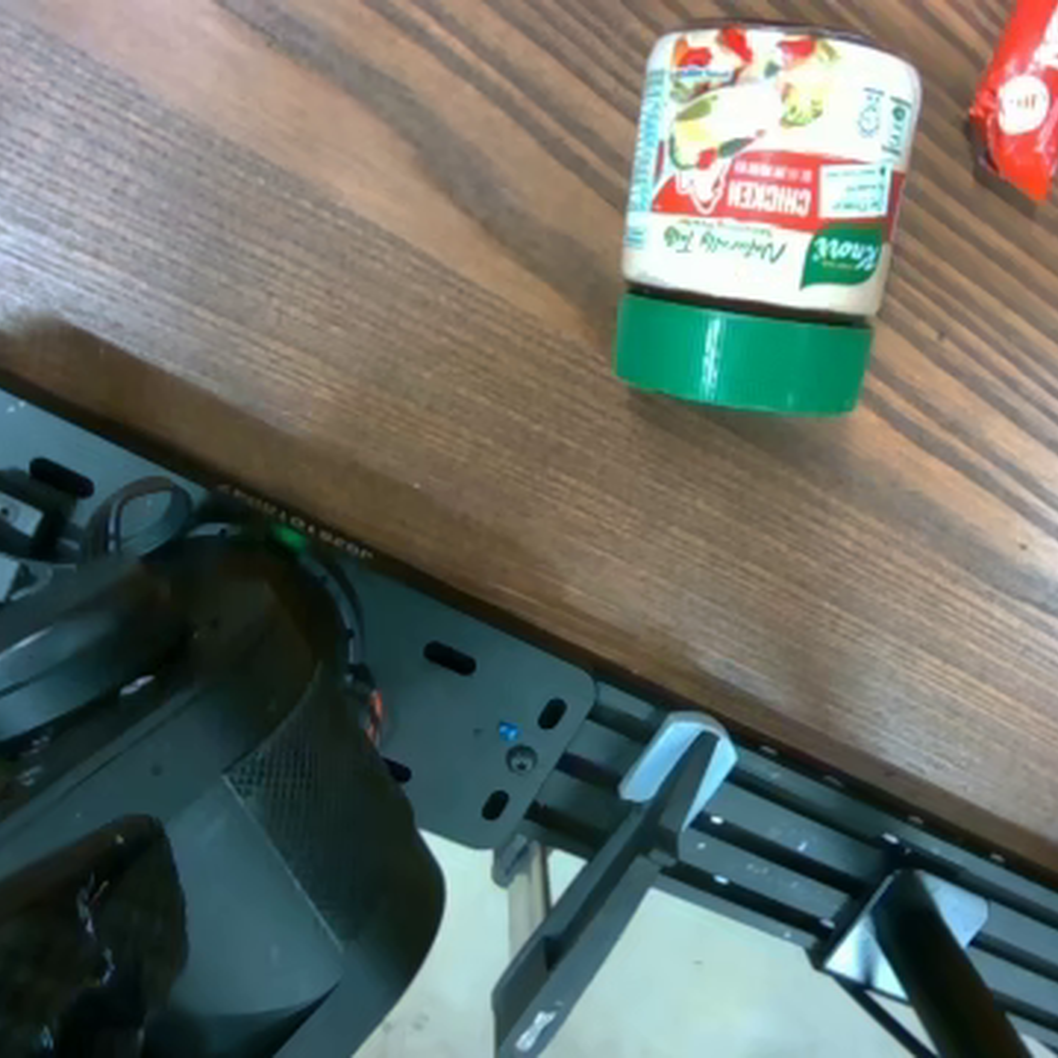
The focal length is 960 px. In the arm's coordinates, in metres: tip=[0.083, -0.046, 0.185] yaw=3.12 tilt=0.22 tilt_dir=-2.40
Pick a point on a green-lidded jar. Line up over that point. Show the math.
Green-lidded jar: at (780, 104)
Spot straight below the gripper: (529, 445)
Error right in the picture: about 0.053 m
Error up in the picture: about 0.088 m
Picture right, in the arm's axes = (cos(yaw), sin(yaw)) = (cos(3.12), sin(3.12)) = (-1.000, 0.022)
Picture up, in the arm's axes = (-sin(yaw), cos(yaw)) = (-0.022, -1.000)
Move = error right * picture right + error up * picture up = 0.053 * (-1.000, 0.022) + 0.088 * (-0.022, -1.000) = (-0.055, -0.087) m
Goal = tip + move = (0.083, -0.046) + (-0.055, -0.087) = (0.028, -0.133) m
Length of the move = sqrt((-0.055)^2 + (-0.087)^2) = 0.103 m
Lined up before moving (within 0.02 m)? 0.103 >= 0.02, so no
